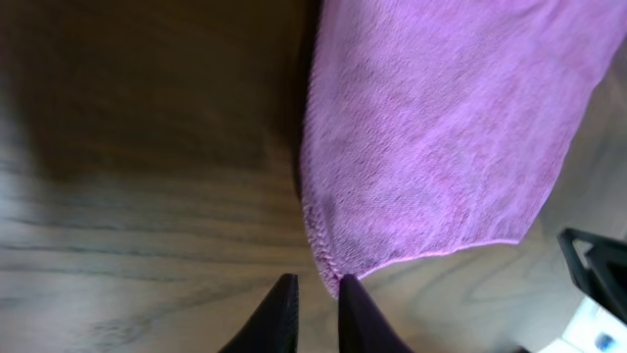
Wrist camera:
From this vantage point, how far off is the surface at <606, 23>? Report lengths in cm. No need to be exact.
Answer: 25 centimetres
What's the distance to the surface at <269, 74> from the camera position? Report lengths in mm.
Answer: 111 millimetres
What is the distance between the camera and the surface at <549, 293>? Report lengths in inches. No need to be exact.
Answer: 20 inches
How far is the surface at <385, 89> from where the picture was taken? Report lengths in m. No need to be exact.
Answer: 0.14 metres
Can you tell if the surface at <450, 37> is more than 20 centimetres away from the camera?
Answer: no
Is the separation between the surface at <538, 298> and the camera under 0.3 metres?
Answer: no
